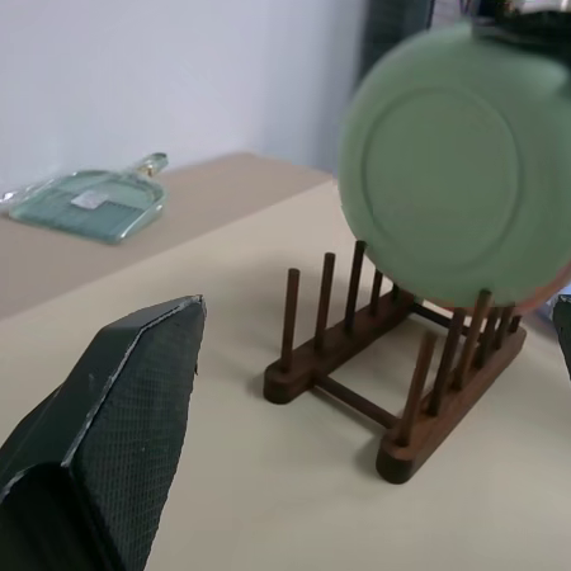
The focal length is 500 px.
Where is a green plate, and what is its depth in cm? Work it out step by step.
Position in the image: (472, 170)
Endpoints: (415, 293), (518, 52)
Span in the image = sqrt((518 - 415)^2 + (293 - 52)^2) = 262 px
Actual span: about 16.9 cm
Depth = focal length * actual span / span in the image = 500 * 16.9 / 262 = 32.3 cm
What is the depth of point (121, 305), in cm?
42.2
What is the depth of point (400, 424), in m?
0.295
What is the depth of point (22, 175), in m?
0.575
